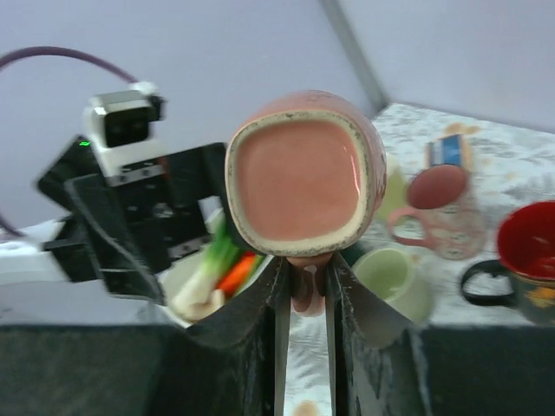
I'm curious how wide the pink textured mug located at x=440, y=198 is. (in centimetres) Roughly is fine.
11
